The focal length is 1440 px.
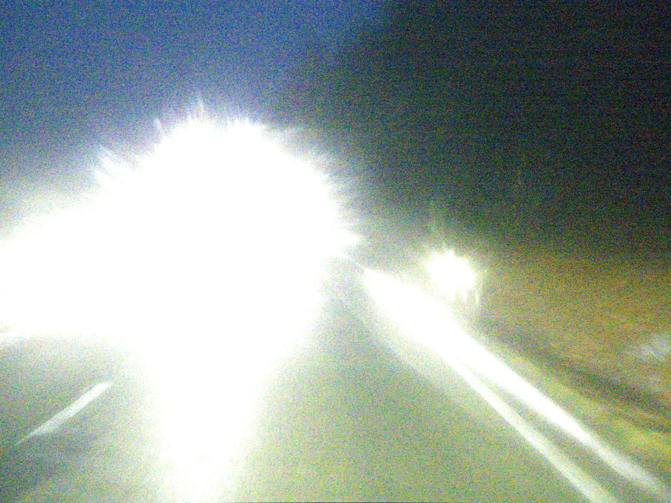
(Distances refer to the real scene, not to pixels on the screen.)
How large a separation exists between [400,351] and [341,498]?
9302mm

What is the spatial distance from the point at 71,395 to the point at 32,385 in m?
0.89

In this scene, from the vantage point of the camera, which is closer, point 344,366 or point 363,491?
point 363,491

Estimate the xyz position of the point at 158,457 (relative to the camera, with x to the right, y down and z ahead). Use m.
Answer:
(-1.14, 1.32, 9.27)

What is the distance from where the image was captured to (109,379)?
541 inches

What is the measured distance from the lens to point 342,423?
433 inches

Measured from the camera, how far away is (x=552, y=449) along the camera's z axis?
32.7ft

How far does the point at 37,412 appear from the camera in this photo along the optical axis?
442 inches

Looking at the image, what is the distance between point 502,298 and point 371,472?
16431mm

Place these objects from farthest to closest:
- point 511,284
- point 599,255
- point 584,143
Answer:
point 584,143
point 511,284
point 599,255

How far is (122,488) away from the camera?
26.7ft

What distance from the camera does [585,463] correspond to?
917cm

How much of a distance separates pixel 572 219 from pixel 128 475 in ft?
74.0

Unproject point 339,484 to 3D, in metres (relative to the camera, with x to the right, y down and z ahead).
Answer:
(0.02, 1.36, 8.45)

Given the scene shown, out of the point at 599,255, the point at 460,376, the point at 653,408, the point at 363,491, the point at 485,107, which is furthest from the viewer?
the point at 485,107

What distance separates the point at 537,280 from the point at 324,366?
10486 millimetres

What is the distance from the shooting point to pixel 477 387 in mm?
13740

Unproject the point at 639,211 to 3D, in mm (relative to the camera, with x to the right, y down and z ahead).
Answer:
(5093, -658, 24059)

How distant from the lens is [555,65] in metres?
39.0

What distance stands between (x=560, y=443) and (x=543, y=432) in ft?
1.58

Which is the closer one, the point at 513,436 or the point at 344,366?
the point at 513,436

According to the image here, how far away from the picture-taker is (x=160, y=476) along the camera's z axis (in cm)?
862

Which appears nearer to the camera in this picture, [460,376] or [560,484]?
[560,484]
